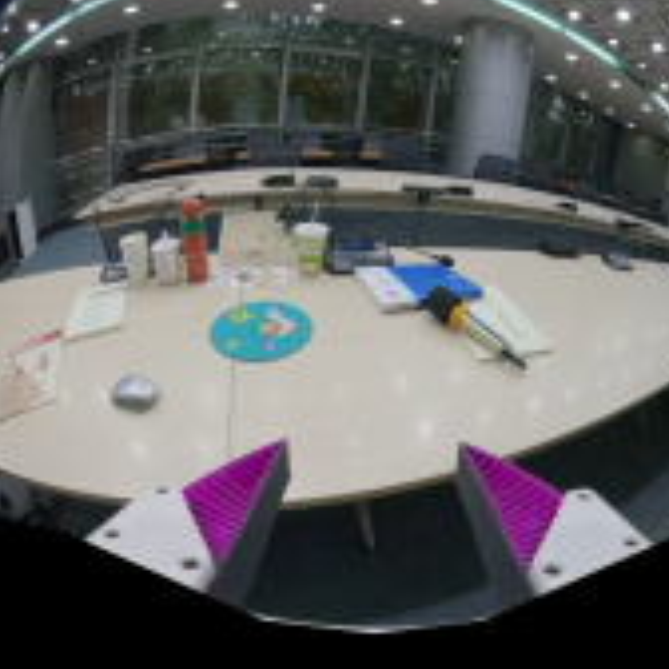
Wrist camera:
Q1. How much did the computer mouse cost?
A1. Can't tell from the photo.

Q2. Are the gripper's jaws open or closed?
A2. They are open.

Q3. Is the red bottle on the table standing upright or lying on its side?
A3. The red bottle is standing upright.

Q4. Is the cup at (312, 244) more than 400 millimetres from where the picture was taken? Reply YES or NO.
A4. YES

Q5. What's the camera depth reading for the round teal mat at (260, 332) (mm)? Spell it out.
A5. seven hundred fifteen millimetres

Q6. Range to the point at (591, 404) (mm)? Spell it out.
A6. five hundred forty-seven millimetres

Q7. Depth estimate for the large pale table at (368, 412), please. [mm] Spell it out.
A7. five hundred forty-nine millimetres

